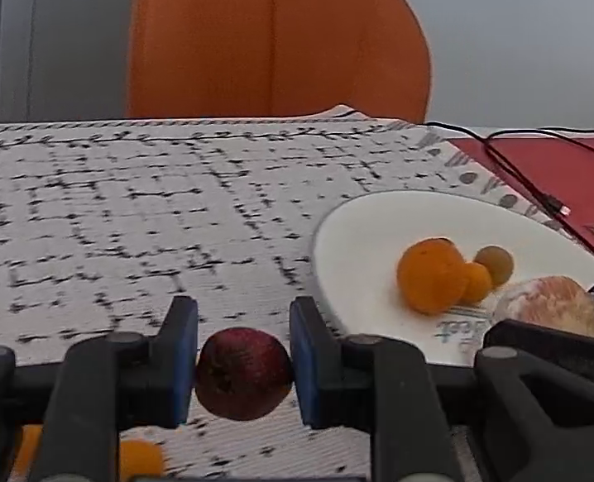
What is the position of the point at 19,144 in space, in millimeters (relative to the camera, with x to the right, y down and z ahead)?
(-205, -68, 419)

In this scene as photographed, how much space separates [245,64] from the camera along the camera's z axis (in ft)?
2.590

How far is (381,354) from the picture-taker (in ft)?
0.333

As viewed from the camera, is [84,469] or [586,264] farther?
[586,264]

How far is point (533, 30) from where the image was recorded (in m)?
1.032

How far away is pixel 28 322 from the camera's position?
0.271m

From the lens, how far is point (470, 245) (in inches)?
15.62

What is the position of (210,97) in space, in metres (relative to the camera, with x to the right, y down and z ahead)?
(-0.106, -0.175, 0.738)

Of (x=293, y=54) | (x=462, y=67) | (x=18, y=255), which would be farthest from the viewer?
(x=462, y=67)

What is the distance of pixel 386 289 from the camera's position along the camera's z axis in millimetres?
352

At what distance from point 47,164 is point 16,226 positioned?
84 millimetres

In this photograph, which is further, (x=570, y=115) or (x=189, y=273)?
(x=570, y=115)

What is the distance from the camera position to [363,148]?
536 mm

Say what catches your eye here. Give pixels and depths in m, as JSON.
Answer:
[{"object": "orange chair", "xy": [275, 23], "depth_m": 0.817}, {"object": "white plate", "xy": [378, 217], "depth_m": 0.377}, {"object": "small dark red fruit", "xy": [243, 374], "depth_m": 0.128}]

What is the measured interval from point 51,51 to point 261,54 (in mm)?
976

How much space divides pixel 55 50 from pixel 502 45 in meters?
1.150

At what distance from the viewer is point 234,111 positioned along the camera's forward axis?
31.10 inches

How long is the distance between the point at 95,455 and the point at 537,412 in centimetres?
5.8
